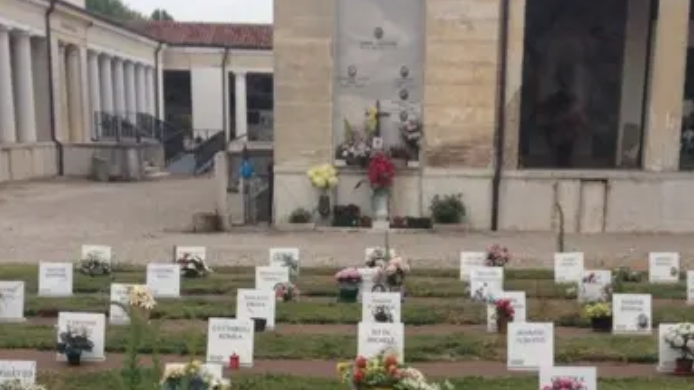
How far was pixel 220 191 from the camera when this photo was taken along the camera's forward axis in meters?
19.3

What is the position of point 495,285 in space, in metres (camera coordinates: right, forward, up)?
(2.10, 10.95, -1.28)

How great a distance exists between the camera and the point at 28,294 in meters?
11.7

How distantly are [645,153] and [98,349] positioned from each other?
14953 mm

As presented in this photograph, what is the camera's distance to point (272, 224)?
63.0 ft

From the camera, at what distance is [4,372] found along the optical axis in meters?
6.68

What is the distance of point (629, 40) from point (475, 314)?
1516 centimetres

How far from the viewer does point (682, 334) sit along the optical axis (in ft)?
26.2

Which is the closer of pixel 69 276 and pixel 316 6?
pixel 69 276

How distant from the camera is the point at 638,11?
22.6 meters

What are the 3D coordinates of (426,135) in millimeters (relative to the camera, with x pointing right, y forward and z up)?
(1909, 18621, 1425)

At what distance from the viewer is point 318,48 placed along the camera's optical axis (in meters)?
18.3

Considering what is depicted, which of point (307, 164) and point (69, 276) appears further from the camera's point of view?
point (307, 164)

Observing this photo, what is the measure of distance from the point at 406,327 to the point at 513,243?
760 cm

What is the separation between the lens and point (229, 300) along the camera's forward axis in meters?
11.4

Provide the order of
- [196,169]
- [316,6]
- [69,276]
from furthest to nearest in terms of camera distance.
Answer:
[196,169]
[316,6]
[69,276]

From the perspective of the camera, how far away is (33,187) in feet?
105

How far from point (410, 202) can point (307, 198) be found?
8.15ft

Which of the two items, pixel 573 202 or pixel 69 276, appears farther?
pixel 573 202

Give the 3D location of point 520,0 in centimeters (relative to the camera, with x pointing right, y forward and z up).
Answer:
(412, 1843, 459)

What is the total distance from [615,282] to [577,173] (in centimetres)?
676

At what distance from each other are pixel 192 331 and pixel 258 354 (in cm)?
130

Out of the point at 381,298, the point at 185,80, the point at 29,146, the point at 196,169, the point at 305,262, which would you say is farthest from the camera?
the point at 185,80
